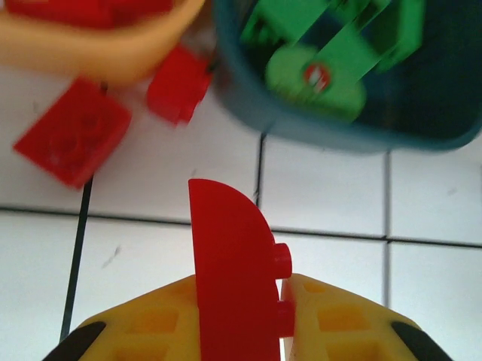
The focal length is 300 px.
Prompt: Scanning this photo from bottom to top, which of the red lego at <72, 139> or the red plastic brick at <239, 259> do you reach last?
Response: The red lego

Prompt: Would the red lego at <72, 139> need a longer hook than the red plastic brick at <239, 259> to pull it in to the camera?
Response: Yes

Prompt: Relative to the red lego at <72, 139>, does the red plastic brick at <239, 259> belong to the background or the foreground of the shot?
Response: The foreground

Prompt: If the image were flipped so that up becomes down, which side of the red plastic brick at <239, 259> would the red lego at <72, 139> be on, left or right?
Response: Left

